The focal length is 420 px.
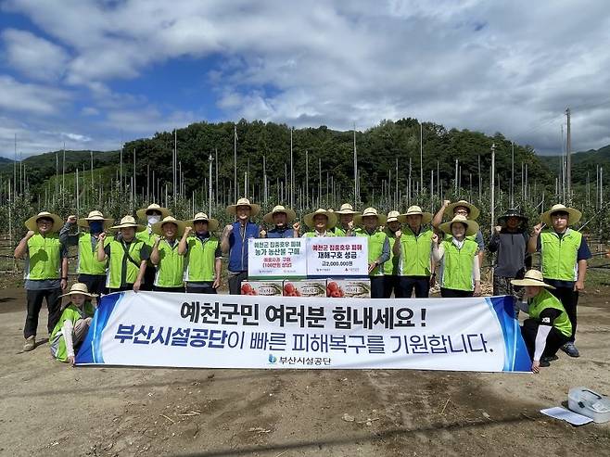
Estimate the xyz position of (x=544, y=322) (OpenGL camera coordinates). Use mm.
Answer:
(2821, -1102, -4977)

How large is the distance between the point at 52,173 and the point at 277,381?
3435 inches

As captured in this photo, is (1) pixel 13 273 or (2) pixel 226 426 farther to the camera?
(1) pixel 13 273

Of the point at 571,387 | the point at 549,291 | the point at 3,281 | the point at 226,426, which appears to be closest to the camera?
the point at 226,426

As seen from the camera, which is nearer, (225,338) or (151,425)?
(151,425)

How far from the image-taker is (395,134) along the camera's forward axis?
68750 mm

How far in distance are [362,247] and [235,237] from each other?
6.02 ft

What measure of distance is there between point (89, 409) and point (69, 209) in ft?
51.3

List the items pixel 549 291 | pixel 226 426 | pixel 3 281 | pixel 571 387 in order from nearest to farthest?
pixel 226 426 < pixel 571 387 < pixel 549 291 < pixel 3 281

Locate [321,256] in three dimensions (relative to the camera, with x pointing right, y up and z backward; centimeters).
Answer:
(22, -38, -574)

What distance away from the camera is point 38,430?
3604 millimetres

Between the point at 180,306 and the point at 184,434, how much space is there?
6.54 feet

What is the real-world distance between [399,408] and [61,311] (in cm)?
466

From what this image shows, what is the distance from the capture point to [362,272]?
5699mm

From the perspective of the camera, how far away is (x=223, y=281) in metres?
13.1

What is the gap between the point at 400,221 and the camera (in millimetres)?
6309

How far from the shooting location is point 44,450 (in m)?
3.31

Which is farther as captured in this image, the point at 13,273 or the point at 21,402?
the point at 13,273

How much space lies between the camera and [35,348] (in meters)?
5.93

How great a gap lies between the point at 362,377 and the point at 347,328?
0.64 m

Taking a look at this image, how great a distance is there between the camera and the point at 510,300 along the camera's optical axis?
512 cm

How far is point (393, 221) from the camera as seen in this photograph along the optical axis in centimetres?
619

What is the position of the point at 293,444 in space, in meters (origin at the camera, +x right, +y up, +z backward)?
(-0.09, -1.71, -3.35)
